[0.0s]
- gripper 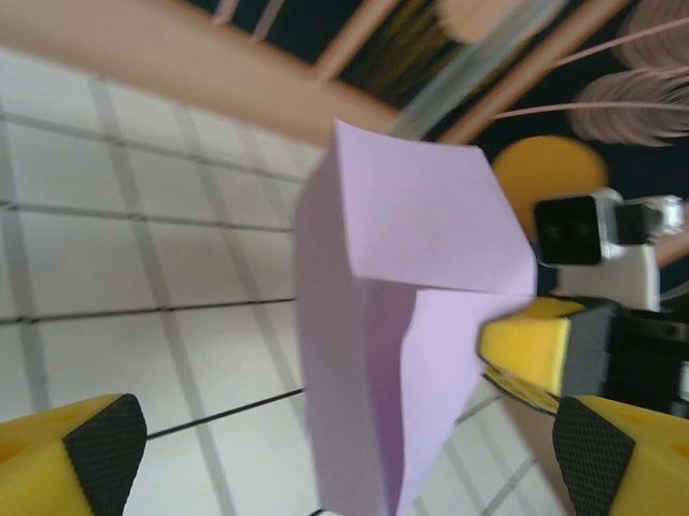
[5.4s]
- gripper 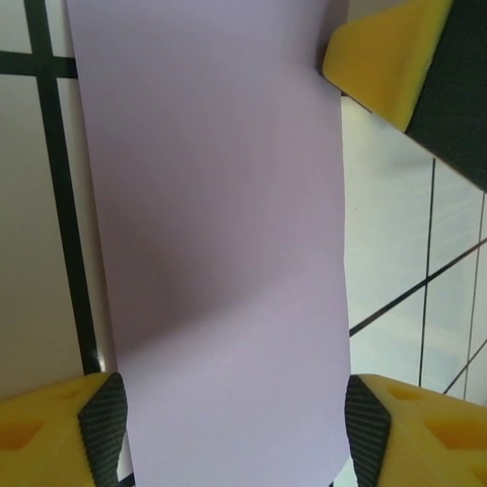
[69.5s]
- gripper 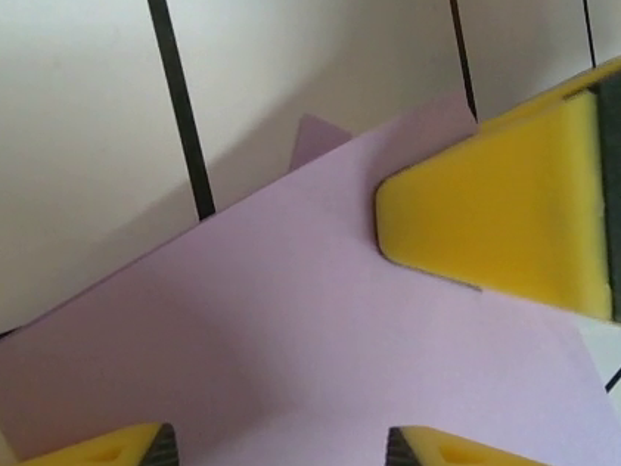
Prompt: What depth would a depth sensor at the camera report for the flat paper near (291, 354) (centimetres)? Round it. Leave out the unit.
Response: 12

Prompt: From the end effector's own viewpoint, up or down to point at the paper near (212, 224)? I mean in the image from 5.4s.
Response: up

